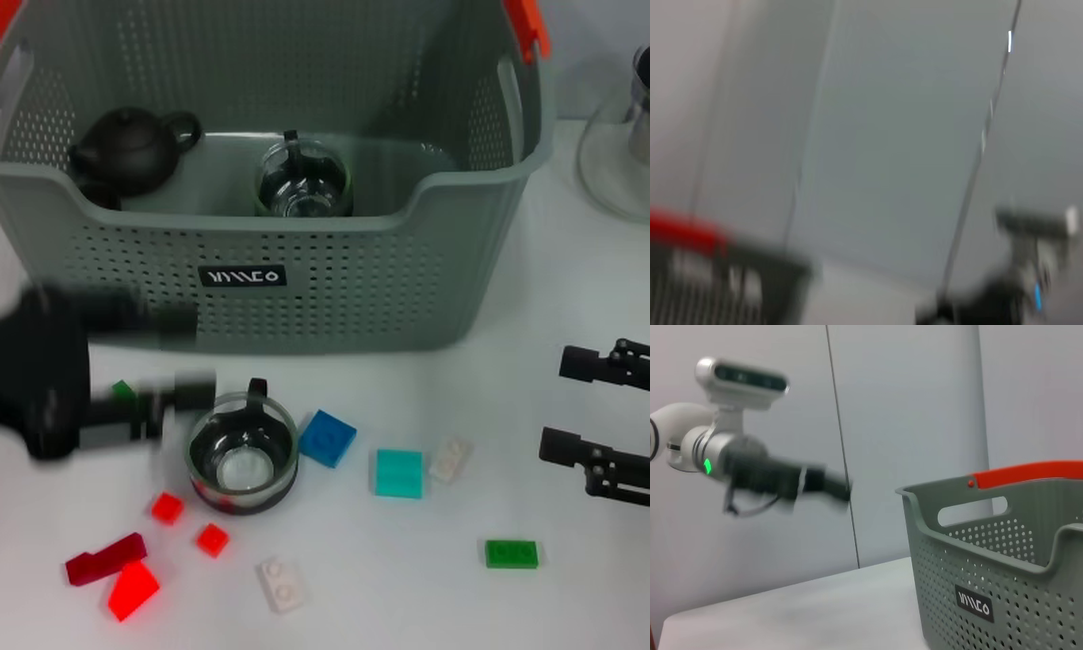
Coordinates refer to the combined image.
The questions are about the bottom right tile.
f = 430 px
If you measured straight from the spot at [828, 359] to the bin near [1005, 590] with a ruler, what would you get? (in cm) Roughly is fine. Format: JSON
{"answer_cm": 62}
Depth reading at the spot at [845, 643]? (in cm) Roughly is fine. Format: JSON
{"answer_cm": 58}
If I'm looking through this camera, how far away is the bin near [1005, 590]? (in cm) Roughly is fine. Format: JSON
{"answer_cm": 35}
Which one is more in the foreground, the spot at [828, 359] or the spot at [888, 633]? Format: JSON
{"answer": "spot at [888, 633]"}
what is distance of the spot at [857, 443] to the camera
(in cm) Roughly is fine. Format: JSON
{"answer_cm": 88}
